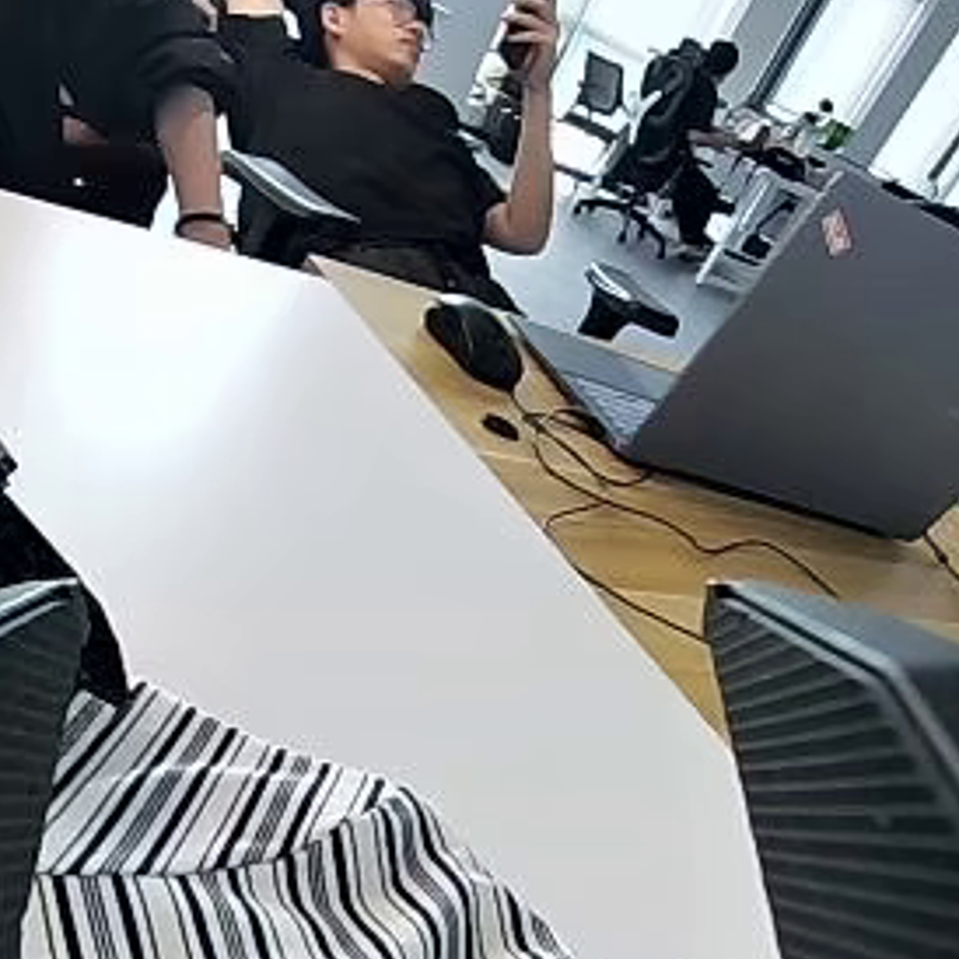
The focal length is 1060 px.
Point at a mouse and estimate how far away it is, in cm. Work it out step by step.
Position in the image: (467, 327)
Edges: (440, 302), (517, 379)
Apparent span = sqrt((517 - 440)^2 + (379 - 302)^2) = 109 px
Real span: about 8.6 cm
Distance from the camera = focal length * real span / apparent span = 1060 * 8.6 / 109 = 83.6 cm
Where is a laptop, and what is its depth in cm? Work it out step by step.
Position in the image: (887, 362)
Edges: (740, 493), (898, 200)
Apparent span = sqrt((898 - 740)^2 + (493 - 200)^2) = 333 px
Real span: about 24.0 cm
Distance from the camera = focal length * real span / apparent span = 1060 * 24.0 / 333 = 76.4 cm
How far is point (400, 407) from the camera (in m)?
0.686
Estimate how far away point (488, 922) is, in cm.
33.1
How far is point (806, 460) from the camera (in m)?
0.830
